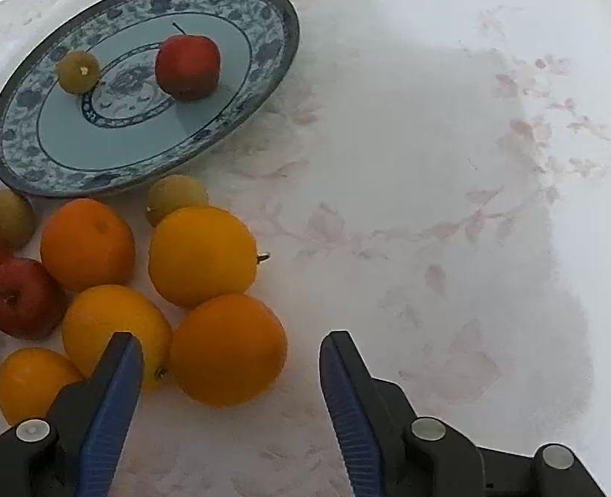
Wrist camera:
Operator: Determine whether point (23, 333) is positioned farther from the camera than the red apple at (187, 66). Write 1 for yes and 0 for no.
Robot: 0
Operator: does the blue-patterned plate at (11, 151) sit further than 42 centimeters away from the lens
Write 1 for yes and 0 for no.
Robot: 0
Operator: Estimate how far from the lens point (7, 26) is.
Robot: 30.8 centimeters.
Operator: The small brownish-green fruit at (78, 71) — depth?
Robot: 20.6 centimeters.
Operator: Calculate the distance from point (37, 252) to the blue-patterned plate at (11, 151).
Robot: 6.5 centimeters.
